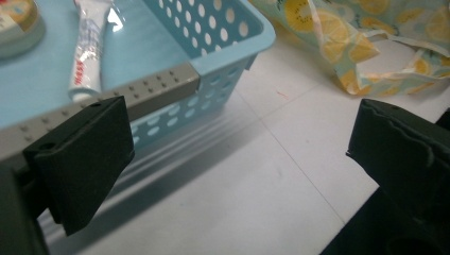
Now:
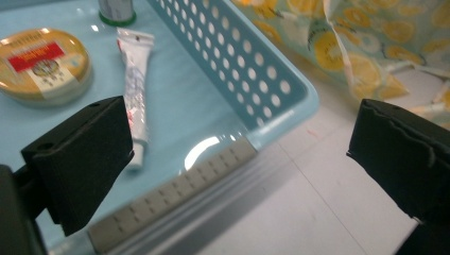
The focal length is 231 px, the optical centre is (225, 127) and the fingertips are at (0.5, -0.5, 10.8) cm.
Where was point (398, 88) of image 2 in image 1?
[368, 47]
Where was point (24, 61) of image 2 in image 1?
out of view
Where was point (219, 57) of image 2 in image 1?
[172, 1]
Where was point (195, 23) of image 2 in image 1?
out of view
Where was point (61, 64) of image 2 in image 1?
[1, 10]
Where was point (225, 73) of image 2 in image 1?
[179, 18]
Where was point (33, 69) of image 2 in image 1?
out of view
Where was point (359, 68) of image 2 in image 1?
[328, 26]
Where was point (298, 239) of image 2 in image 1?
[262, 194]
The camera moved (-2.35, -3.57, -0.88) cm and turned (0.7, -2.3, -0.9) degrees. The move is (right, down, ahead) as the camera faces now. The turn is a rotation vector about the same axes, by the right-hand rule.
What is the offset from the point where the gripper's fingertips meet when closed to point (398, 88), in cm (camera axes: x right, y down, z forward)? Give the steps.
Match in image 1: (368, 47)
Lens distortion: small
Corrected for the turn = (368, 47) rotated by (-0.7, 2.3, 0.9) degrees = (382, 50)
Disparity in y = 50 - 88 = -38 px
Pixels from centre = 50 - 127 = -77 px
Depth = (focal length × move down - pixels from centre × move ahead) / disparity = (231 × (-3.57) - (-77) × (-0.88)) / (-38) = (-824.67 - 67.76) / (-38) = -892.43 / (-38) = 23.5 cm
Right of the camera ≈ 17.8 cm
Down from the camera ≈ -4.0 cm
Offset = (right, down, depth) - fingertips = (17.8, -4.0, 23.5) - (0.5, -0.5, 10.8) = (17.3, -3.5, 12.7) cm
Between the fingers? no
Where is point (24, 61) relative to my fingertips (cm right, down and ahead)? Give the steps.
Match in image 1: out of view, so can't triangulate
Depth by eye ≈ 18.3 cm
Right of the camera = (x - centre x) × depth / focal length = (24 - 225) × 18.3 / 231 = -15.9 cm
Down from the camera = (y - centre y) × depth / focal length = (61 - 127) × 18.3 / 231 = -5.2 cm
Offset = (right, down, depth) - fingertips = (-15.9, -5.2, 18.3) - (0.5, -0.5, 10.8) = (-16.4, -4.7, 7.5) cm
Between the fingers? no
